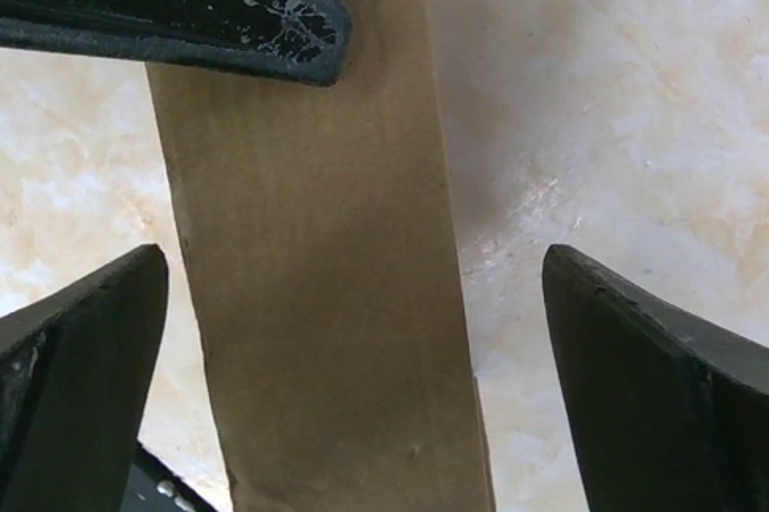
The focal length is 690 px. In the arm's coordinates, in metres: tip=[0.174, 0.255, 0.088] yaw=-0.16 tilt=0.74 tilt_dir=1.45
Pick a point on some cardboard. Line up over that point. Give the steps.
Cardboard: at (305, 167)
Going straight down, the gripper lands at: (354, 259)
Gap right in the image: about -0.008 m
Gap up in the image: about 0.023 m
Image right, in the arm's axes = (cos(yaw), sin(yaw)) = (cos(-0.16), sin(-0.16)) = (0.987, -0.159)
Image up, in the arm's axes = (-sin(yaw), cos(yaw)) = (0.159, 0.987)
Move = gap right * image right + gap up * image up = -0.008 * (0.987, -0.159) + 0.023 * (0.159, 0.987) = (-0.004, 0.024) m
Target = tip + move = (0.174, 0.255) + (-0.004, 0.024) = (0.170, 0.279) m
Distance to move = sqrt((-0.004)^2 + 0.024^2) = 0.024 m
Already lined up (within 0.02 m)? 0.024 >= 0.02, so no
